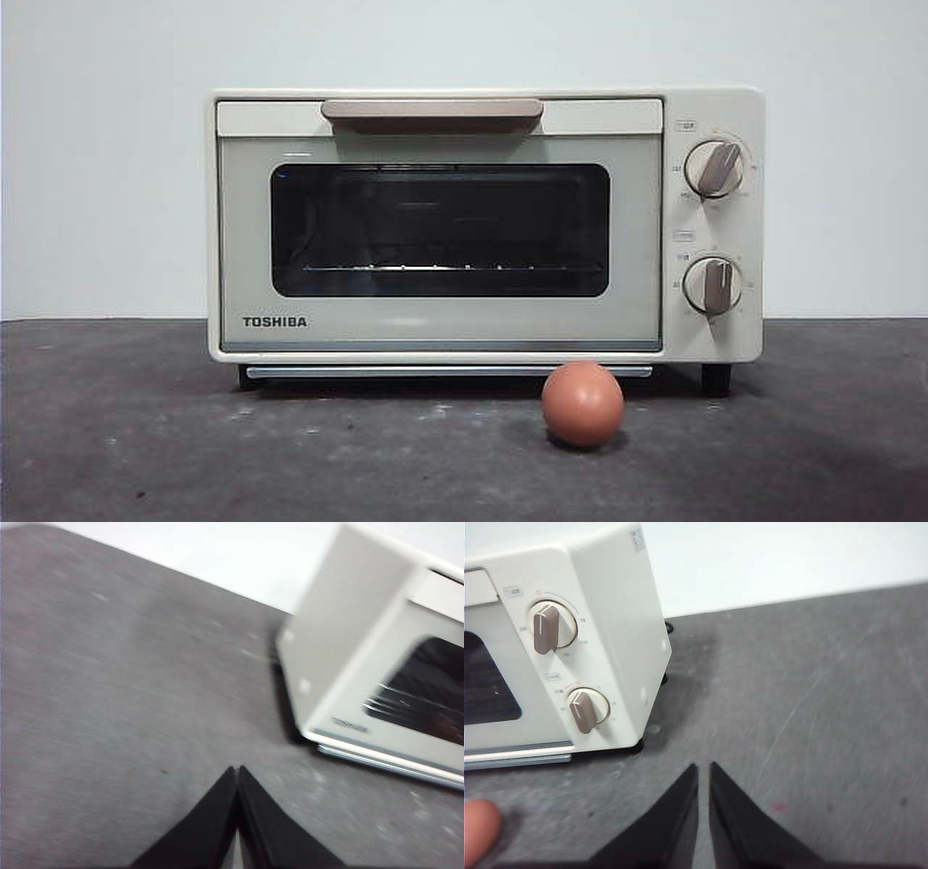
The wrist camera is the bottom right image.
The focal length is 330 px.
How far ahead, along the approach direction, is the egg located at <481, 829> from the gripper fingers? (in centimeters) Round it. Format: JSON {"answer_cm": 10}
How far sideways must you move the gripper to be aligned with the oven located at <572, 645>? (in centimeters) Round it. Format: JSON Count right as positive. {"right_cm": -10}
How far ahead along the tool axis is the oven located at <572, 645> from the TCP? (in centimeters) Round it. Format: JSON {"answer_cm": 15}
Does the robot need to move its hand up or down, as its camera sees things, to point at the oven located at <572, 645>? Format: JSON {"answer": "up"}
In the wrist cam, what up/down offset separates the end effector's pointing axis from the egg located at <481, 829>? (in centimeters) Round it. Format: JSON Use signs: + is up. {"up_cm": -12}
